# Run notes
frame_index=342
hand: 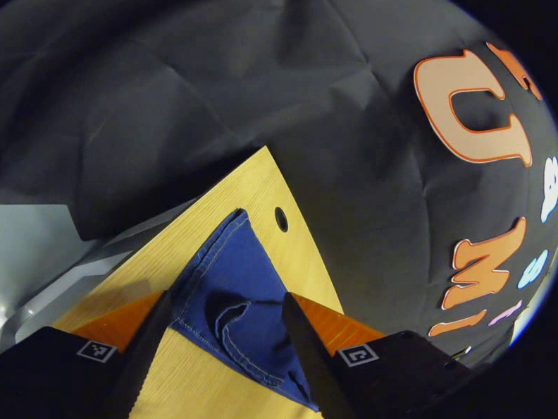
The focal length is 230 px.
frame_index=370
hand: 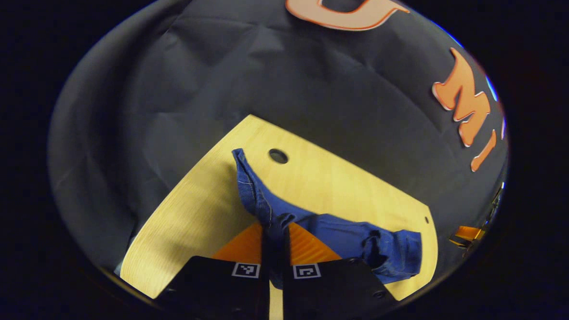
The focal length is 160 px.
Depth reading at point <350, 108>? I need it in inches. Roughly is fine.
8
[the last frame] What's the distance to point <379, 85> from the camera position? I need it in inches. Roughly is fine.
6
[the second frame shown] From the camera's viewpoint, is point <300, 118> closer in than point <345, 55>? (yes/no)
no
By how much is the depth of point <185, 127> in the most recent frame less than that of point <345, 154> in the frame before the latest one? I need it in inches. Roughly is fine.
2
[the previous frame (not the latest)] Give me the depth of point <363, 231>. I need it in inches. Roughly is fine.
15
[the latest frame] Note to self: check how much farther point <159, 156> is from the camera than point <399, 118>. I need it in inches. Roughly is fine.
4
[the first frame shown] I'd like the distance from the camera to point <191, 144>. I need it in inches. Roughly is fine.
12
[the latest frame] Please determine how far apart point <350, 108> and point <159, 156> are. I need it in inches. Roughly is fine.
16
